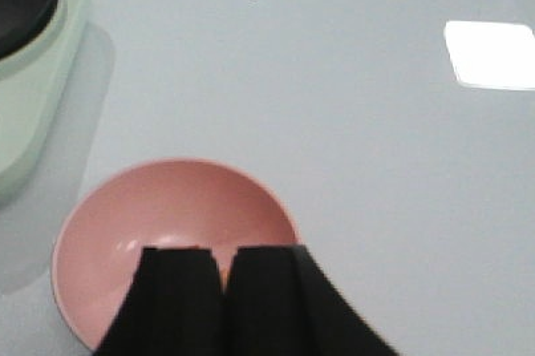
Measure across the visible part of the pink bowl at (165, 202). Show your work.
Actual span ≈ 13.1 cm
Edges: (53, 289), (257, 182)
Apparent span = √((257 − 53)² + (289 − 182)²) = 230 px
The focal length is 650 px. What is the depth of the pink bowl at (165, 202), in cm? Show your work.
Depth = focal length × actual span / apparent span = 650 × 13.1 / 230 = 37.0 cm
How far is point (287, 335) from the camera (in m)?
0.091
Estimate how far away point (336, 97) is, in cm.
51.9
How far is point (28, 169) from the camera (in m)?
0.419
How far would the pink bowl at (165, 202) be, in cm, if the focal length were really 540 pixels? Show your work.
Depth = focal length × actual span / apparent span = 540 × 13.1 / 230 = 30.8 cm
